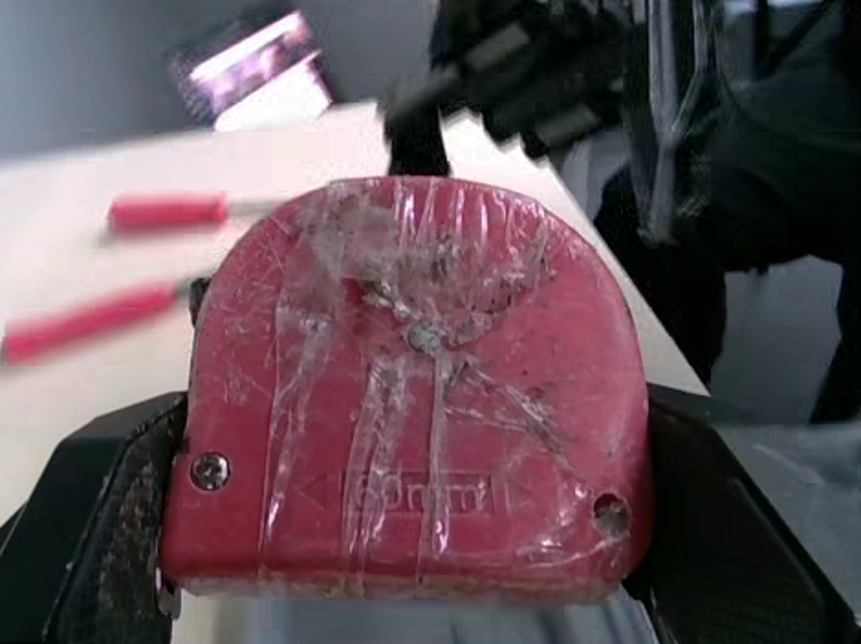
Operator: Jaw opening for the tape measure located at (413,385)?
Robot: about 2.2 inches
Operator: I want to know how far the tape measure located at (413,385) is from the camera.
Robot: about 3.3 inches
